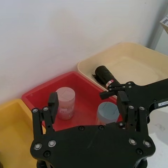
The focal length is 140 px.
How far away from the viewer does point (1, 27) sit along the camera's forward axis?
24.7cm

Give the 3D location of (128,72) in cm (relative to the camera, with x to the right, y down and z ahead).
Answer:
(19.7, -5.1, 61.7)

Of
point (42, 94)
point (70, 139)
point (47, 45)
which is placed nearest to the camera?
point (70, 139)

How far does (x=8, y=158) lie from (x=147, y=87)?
0.313 m

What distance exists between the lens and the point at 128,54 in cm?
68.5

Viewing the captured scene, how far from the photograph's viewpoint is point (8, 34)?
0.261 m

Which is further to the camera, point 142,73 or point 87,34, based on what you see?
point 142,73

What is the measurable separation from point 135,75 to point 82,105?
0.999 ft

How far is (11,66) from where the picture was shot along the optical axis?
296mm

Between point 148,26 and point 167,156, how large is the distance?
26.76 inches

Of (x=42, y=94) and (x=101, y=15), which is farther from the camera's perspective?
(x=101, y=15)

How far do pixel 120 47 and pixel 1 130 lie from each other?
1.863 feet

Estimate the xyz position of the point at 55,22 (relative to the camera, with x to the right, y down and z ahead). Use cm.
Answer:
(-6.9, -14.9, 33.1)

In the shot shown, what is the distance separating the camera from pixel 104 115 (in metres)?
0.305

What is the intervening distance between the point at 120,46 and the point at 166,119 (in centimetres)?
36.7

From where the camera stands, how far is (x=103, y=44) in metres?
0.538

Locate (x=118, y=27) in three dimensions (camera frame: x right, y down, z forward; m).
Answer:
(0.141, -0.228, 0.556)

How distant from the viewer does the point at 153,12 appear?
2.361ft

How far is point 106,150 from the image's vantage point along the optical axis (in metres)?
0.098

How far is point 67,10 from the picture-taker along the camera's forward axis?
340 mm

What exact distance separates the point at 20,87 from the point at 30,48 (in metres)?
0.100

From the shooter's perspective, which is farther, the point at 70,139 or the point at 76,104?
the point at 76,104

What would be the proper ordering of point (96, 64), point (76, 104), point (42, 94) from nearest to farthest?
1. point (42, 94)
2. point (76, 104)
3. point (96, 64)
